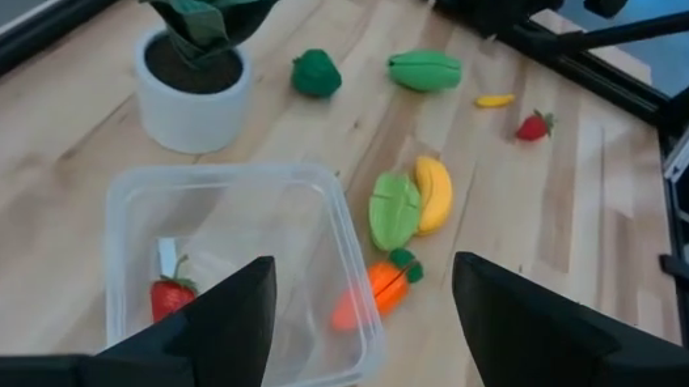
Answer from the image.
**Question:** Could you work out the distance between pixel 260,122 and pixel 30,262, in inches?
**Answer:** 9 inches.

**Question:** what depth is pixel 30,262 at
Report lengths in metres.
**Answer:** 0.30 metres.

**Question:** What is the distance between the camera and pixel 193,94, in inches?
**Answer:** 13 inches.

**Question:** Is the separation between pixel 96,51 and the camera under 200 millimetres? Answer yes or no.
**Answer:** No.

